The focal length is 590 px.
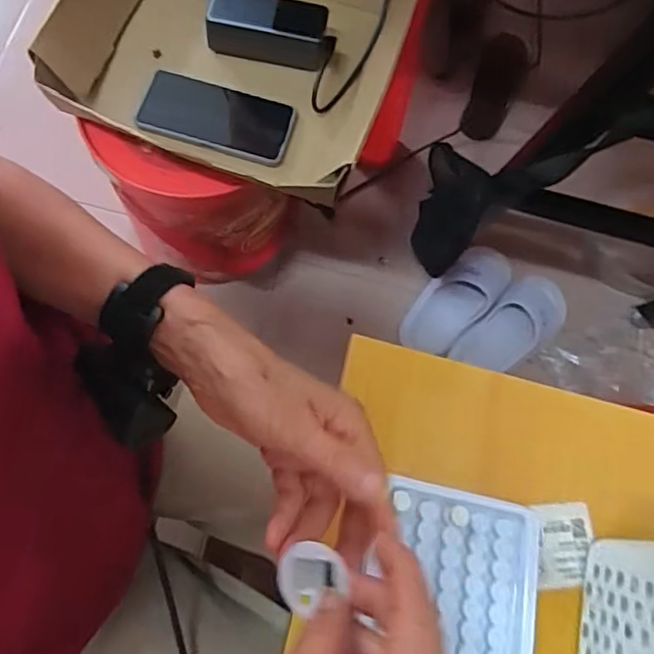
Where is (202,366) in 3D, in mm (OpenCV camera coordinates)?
(-64, 18, 302)

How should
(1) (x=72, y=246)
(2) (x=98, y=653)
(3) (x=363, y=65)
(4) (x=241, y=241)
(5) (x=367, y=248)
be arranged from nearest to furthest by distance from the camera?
(1) (x=72, y=246) < (2) (x=98, y=653) < (3) (x=363, y=65) < (4) (x=241, y=241) < (5) (x=367, y=248)

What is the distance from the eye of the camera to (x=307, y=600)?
11.37 inches

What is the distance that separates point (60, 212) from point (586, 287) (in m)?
0.884

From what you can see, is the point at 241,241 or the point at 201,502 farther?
the point at 241,241

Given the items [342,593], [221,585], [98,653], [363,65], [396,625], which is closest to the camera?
[396,625]

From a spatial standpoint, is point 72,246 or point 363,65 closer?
point 72,246

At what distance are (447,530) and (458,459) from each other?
0.076 metres

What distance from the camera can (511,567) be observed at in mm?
384

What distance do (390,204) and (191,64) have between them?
0.466 m

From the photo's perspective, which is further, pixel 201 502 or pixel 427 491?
pixel 201 502

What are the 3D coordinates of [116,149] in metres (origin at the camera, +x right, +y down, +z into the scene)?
(-0.229, -0.193, 0.600)

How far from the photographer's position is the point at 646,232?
2.294 feet

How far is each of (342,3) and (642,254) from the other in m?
0.600

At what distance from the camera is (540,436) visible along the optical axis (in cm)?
44.4

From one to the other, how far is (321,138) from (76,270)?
0.351 metres

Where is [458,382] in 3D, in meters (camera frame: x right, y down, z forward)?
(0.091, 0.036, 0.439)

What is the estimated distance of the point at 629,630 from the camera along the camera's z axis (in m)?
0.356

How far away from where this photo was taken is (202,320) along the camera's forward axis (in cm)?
30.4

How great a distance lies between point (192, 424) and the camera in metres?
0.469

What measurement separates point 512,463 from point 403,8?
50.4cm

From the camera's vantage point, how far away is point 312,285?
0.964 metres

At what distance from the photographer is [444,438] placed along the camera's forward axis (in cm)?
45.0
